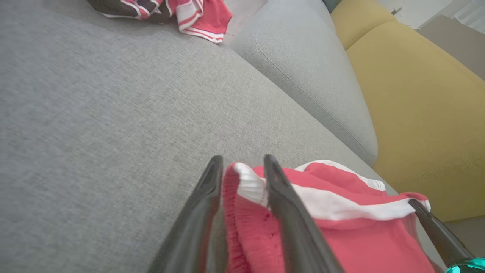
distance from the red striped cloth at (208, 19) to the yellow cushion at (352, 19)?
175.8 cm.

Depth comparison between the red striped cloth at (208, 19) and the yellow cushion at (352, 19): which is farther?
The yellow cushion.

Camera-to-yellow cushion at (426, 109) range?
58.0 cm.

